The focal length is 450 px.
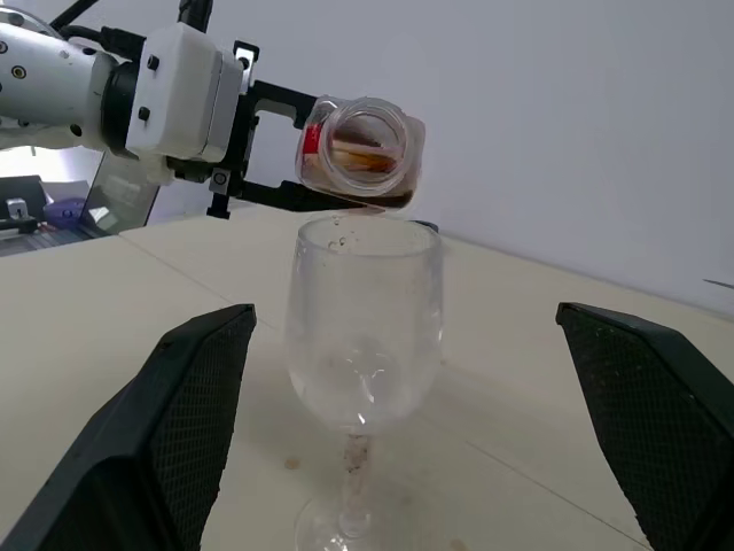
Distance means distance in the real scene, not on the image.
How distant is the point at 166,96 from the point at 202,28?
55 millimetres

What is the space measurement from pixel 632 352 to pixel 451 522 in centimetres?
22.8

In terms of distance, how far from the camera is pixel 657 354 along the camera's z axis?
70mm

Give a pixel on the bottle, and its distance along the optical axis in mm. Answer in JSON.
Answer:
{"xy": [360, 154], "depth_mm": 190}

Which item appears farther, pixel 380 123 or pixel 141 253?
pixel 141 253

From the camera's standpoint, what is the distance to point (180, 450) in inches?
2.54

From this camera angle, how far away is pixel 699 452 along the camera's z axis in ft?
0.201

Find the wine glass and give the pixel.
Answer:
[362, 344]

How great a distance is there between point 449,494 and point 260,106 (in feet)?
0.833

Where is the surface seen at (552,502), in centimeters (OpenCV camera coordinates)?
(11.8, 14.1, 27.7)

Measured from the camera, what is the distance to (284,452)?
305 millimetres

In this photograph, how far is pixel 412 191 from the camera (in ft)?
0.654

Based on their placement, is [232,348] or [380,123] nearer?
[232,348]

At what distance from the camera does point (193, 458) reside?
68 mm

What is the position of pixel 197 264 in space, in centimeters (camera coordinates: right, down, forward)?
(-22.3, -1.7, 60.0)

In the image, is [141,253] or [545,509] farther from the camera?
[141,253]

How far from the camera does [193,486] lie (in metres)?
0.068

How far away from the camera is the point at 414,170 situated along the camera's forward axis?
193mm
